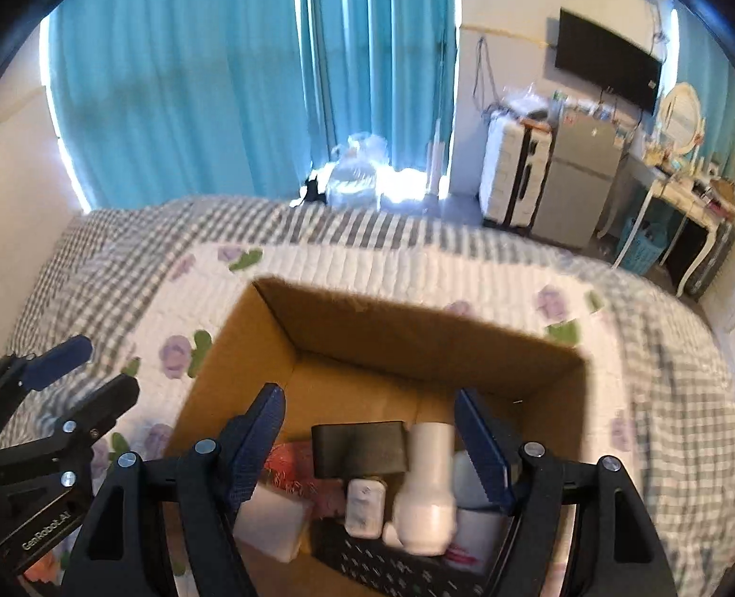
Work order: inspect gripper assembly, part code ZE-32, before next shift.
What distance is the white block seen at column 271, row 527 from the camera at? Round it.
approximately 15 cm
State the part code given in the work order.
The part code in the work order is ZE-32.
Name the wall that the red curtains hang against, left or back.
The curtains are blue, on the back wall.
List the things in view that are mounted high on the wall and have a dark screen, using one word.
Television
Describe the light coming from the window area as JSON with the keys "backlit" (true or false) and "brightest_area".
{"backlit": true, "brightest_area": "gap below the curtains"}
